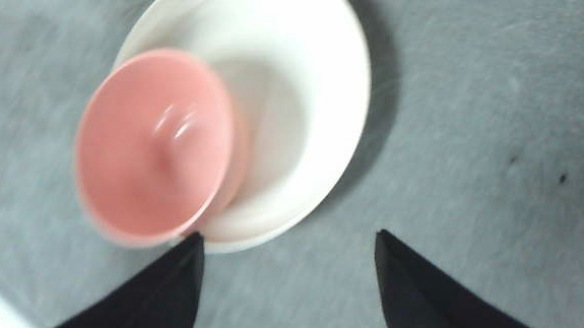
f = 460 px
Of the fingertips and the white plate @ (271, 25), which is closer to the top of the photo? The white plate @ (271, 25) is closer to the top edge than the fingertips.
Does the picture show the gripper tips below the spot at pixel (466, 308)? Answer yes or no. No.
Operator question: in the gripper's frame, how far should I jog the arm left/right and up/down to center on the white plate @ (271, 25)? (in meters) Go 0.012 m to the left and 0.028 m up.
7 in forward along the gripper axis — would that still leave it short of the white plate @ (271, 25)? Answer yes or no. yes
